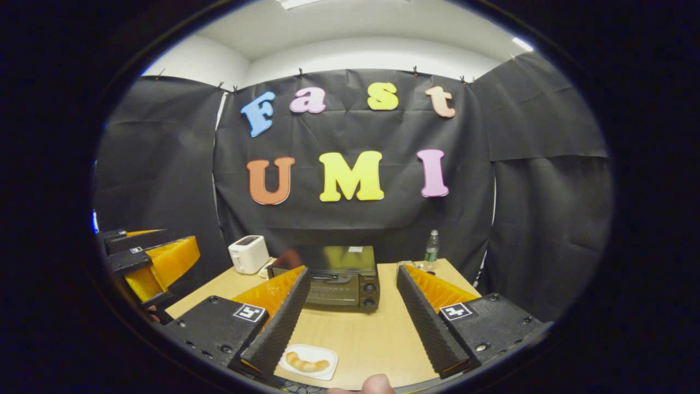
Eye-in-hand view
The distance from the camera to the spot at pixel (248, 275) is 67cm.
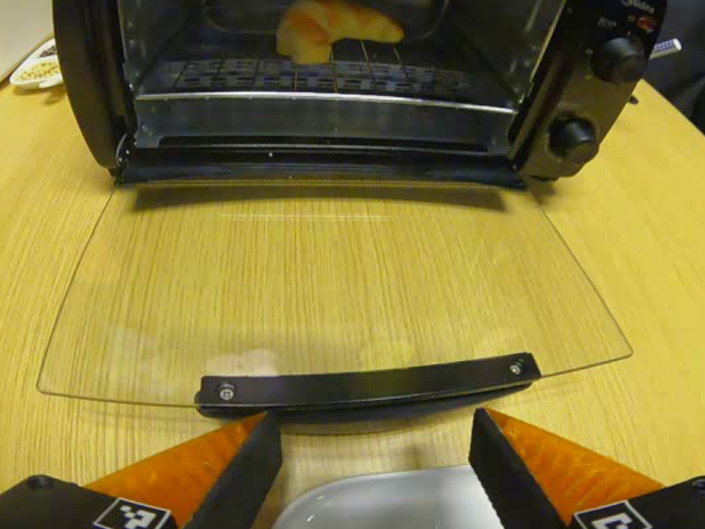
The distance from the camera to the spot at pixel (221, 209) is 24cm.
